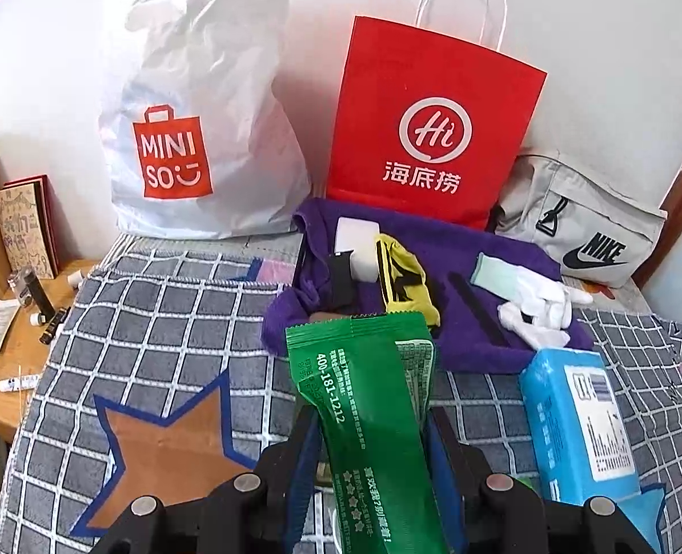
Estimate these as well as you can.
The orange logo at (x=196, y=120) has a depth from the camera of 11.1 inches.
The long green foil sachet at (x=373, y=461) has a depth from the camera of 4.1 inches.
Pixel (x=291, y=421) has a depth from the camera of 10.4 inches.
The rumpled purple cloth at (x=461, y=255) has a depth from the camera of 17.9 inches.
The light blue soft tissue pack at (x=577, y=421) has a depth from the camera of 9.0 inches.
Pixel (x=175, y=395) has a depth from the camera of 10.4 inches.
